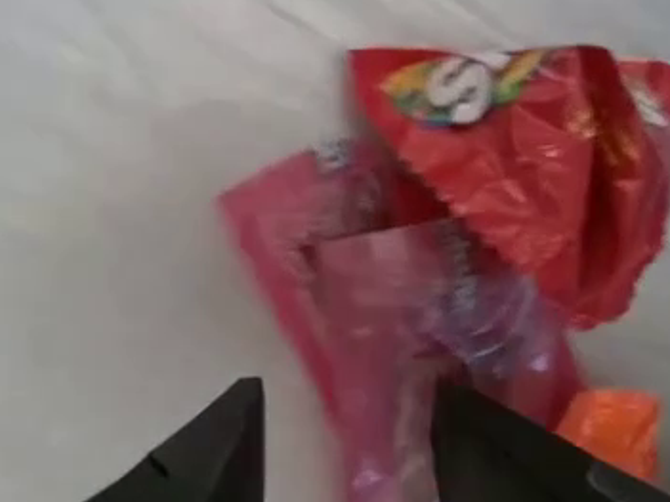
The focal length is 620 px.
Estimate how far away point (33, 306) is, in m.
0.141
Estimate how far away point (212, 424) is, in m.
0.082
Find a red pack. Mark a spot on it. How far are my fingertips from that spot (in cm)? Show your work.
Where the fingertips would meet: at (359, 407), depth ≈ 10.9 cm
Red pack: at (537, 130), depth ≈ 11.8 cm
Forward = object depth - fingertip depth = 11.8 - 10.9 = 0.9 cm
Right of the fingertips ≈ 3.5 cm
Down from the fingertips ≈ -5.1 cm
Total distance = √(forward² + right² + down²) = √(0.9² + 3.5² + (-5.1)²) = 6.3 cm
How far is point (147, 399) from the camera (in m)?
0.149
